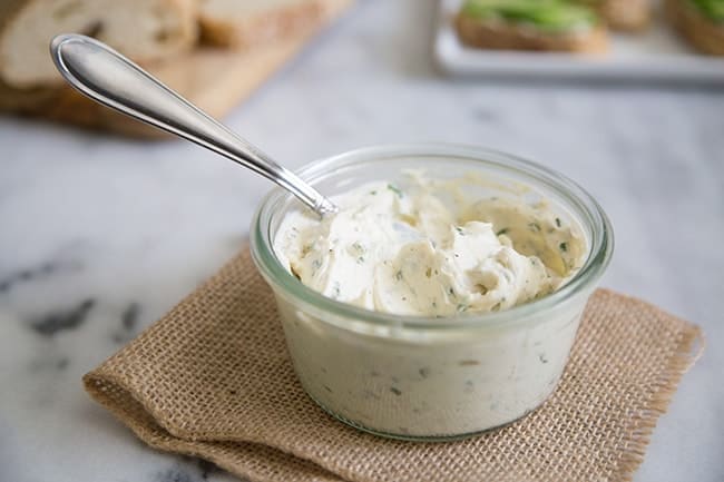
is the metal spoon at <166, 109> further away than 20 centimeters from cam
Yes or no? yes
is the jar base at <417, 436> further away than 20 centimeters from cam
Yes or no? yes
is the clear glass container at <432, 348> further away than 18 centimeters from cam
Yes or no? yes
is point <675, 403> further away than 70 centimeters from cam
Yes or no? no
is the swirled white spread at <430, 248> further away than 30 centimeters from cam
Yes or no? yes
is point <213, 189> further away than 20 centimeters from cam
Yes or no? yes
